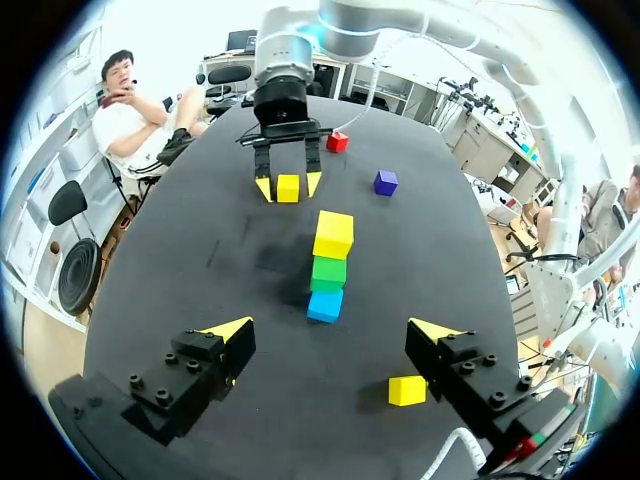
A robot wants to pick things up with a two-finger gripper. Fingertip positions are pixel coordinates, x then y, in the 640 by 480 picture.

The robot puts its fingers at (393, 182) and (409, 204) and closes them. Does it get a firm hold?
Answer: No

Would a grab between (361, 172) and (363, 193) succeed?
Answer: No

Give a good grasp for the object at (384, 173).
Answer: [[368, 182], [398, 190]]

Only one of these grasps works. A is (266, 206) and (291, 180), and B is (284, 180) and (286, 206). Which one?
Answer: B

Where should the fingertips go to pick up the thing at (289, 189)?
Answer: [[274, 177], [295, 211]]

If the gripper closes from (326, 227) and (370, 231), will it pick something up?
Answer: No

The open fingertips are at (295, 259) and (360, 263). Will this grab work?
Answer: Yes

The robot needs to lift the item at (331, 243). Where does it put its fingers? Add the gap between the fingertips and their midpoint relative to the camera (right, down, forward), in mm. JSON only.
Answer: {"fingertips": [[296, 262], [361, 258]], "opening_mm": 62, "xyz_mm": [1, 15, 195]}

